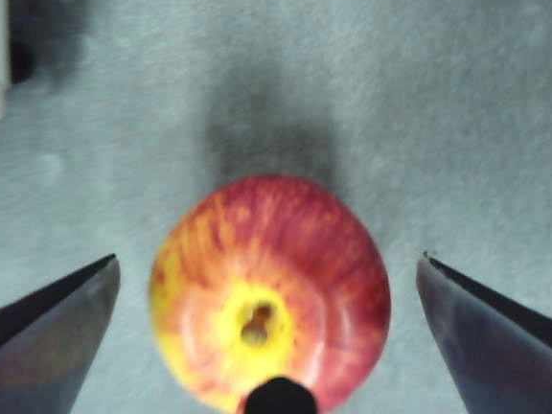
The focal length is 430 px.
How far from the tips of my gripper is the apple near <271, 289> (centimeters)? Roughly is fine. Digits only.
=> 2
